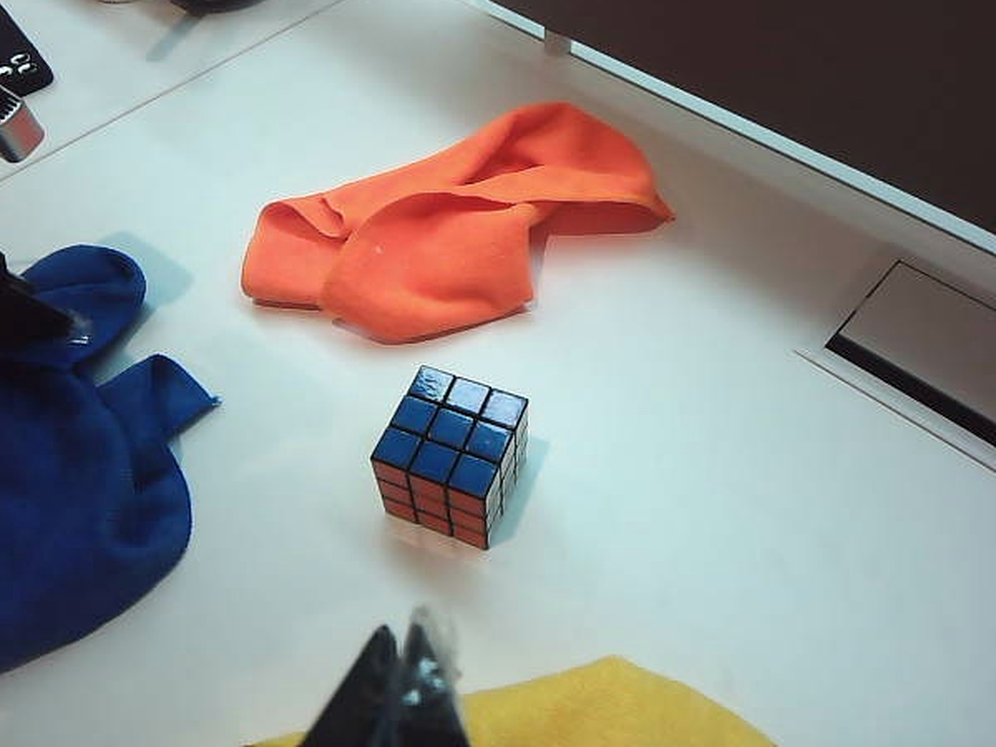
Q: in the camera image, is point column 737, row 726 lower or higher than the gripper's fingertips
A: lower
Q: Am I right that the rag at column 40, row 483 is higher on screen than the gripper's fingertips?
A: yes
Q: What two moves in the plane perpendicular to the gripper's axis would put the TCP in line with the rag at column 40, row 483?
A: left 8.5 inches, down 7.1 inches
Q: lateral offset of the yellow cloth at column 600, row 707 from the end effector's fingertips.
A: right 2.2 inches
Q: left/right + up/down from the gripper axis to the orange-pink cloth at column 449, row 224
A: left 0.6 inches, down 4.0 inches
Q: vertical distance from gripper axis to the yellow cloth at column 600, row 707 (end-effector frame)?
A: down 7.6 inches
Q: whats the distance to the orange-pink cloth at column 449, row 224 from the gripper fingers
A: 15.6 inches
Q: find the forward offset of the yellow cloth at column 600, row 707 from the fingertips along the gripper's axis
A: 4.6 inches
